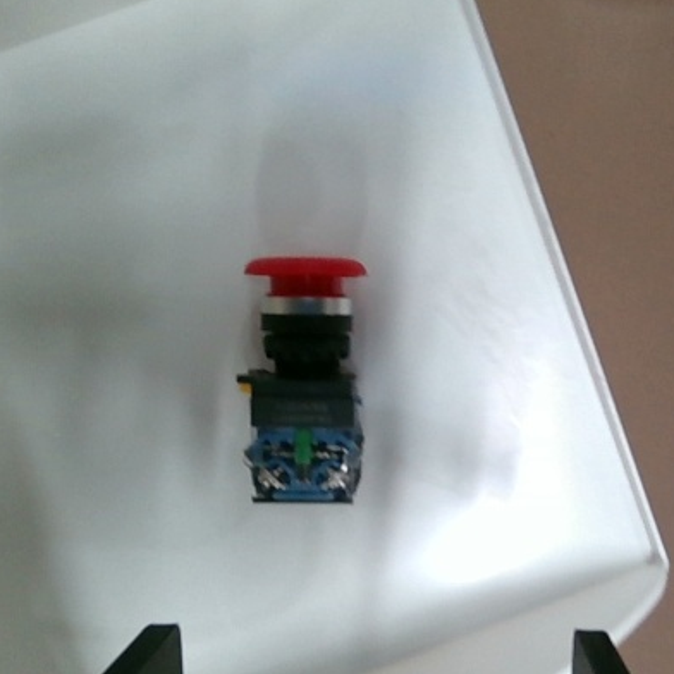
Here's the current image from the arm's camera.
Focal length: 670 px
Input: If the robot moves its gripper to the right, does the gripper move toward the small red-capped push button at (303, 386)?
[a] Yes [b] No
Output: b
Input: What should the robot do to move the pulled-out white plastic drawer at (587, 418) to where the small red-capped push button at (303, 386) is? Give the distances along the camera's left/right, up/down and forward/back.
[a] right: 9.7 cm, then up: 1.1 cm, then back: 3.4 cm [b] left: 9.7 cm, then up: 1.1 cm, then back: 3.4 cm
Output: b
